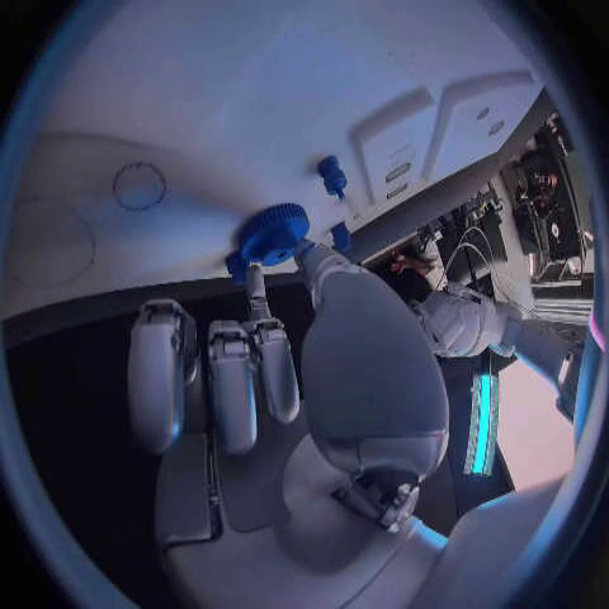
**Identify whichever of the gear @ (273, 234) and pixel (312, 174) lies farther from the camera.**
the gear @ (273, 234)

